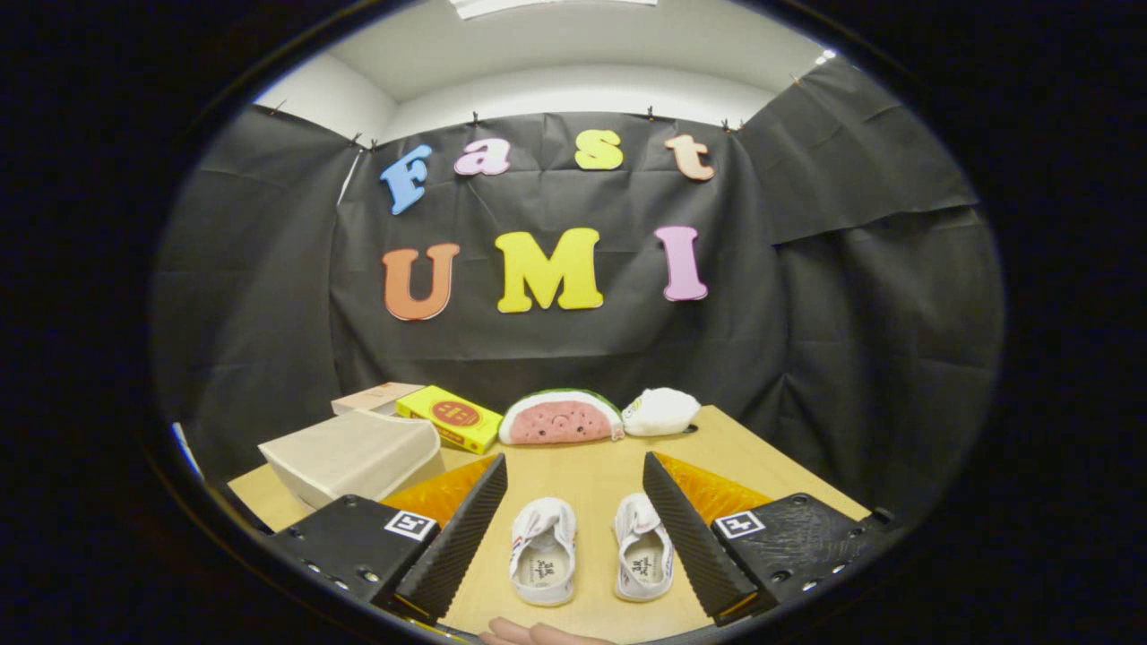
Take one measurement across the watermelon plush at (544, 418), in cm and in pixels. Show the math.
Actual span ≈ 28.0 cm
Edges: (501, 422), (619, 413)
Apparent span = √((619 − 501)² + (422 − 413)²) = 118 px
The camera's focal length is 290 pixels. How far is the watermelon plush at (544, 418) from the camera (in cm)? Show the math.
Depth = focal length × actual span ÷ apparent span = 290 × 28.0 ÷ 118 = 68.8 cm
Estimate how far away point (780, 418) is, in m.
0.89
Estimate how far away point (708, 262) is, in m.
0.94
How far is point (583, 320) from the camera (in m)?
0.96
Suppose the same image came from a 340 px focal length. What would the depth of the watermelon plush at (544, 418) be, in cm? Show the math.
Depth = focal length × actual span ÷ apparent span = 340 × 28.0 ÷ 118 = 80.7 cm
